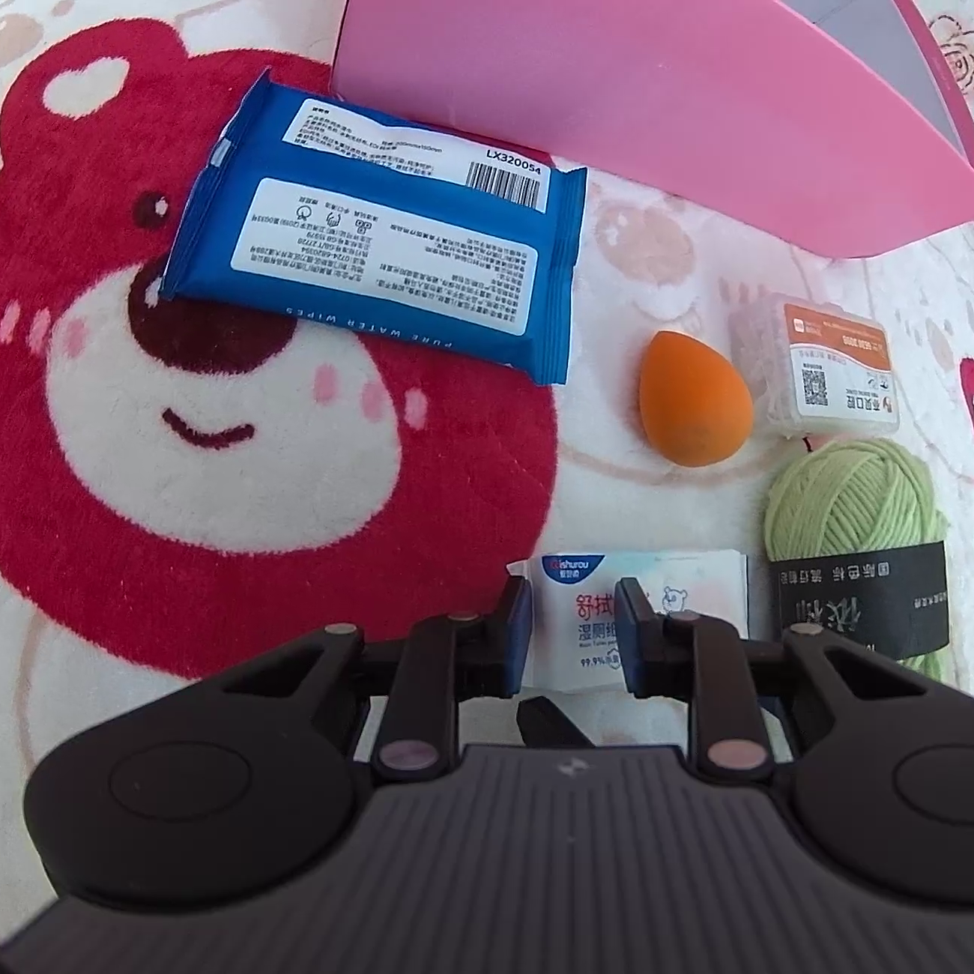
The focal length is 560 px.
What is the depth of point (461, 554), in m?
0.165
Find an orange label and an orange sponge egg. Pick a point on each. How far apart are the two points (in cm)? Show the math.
Orange label: at (811, 326), depth ≈ 21.9 cm
Orange sponge egg: at (695, 404), depth ≈ 18.5 cm
Offset across the image ≈ 7.2 cm
Depth offset = 21.9 − 18.5 = 3.4 cm
Distance = √(offset across the image² + depth offset²) = √(7.2² + 3.4²) = 8.0 cm
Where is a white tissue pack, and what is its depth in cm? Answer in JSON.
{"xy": [574, 643], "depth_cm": 15.2}
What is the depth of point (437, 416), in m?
0.167
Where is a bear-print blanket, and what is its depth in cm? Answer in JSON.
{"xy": [191, 485], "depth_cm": 12.7}
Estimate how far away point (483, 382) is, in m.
0.177
